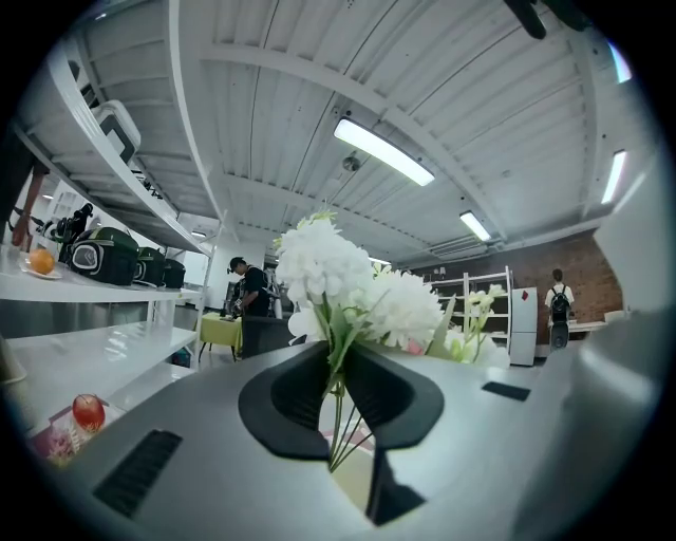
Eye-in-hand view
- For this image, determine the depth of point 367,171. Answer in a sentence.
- The camera is separated from point 367,171 by 202.5 cm.
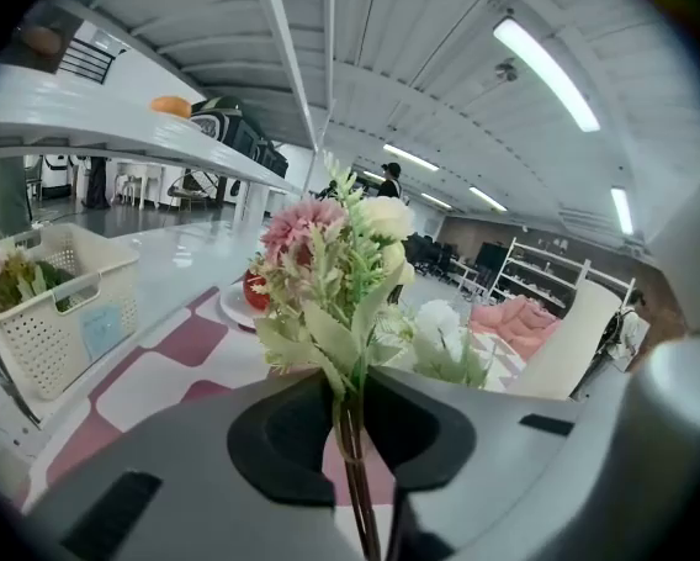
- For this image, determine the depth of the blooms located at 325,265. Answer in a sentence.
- The camera is separated from the blooms located at 325,265 by 10.6 cm.
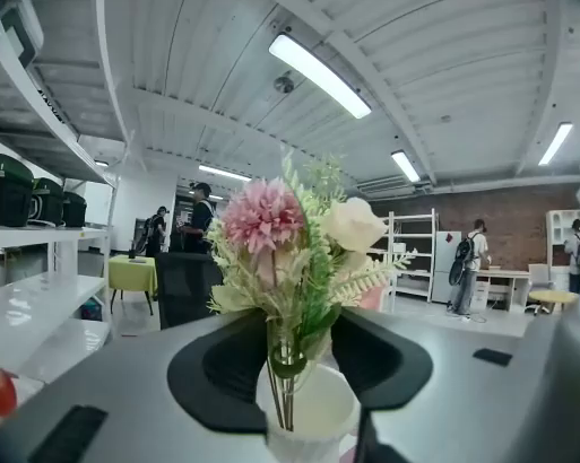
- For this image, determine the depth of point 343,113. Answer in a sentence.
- The camera is separated from point 343,113 by 198.6 cm.
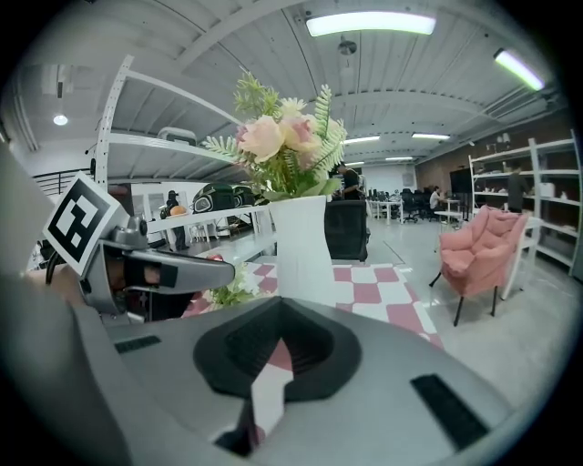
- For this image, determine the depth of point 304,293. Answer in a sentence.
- The camera is separated from point 304,293 by 16.7 cm.
